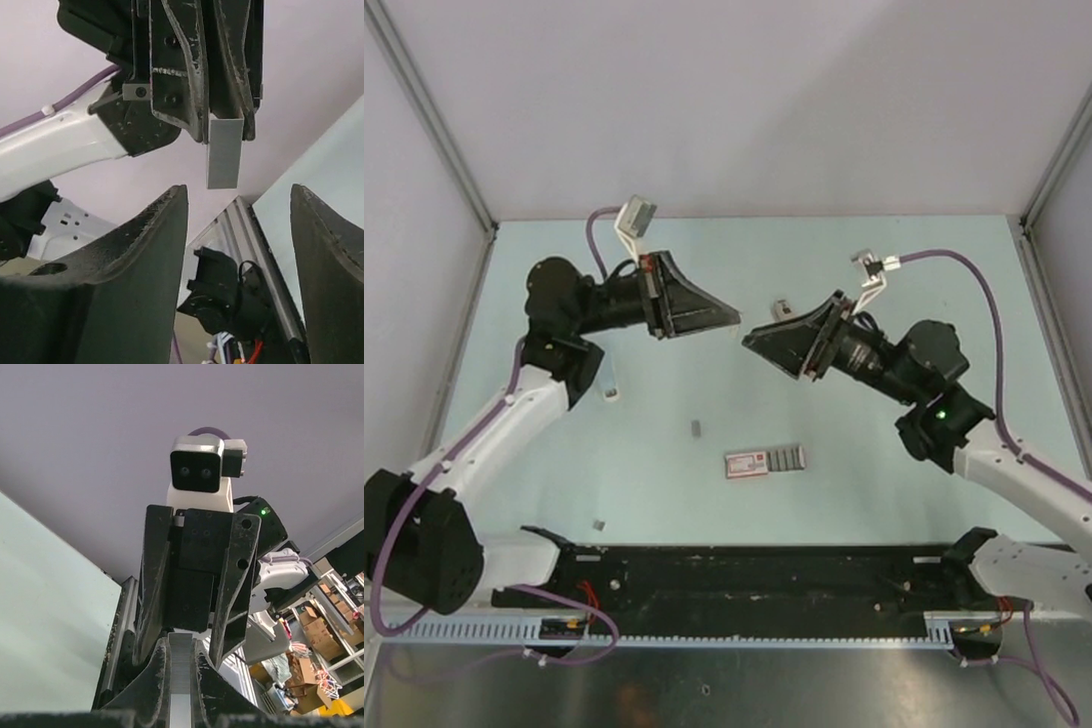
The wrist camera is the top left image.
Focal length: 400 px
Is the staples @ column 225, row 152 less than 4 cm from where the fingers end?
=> Yep.
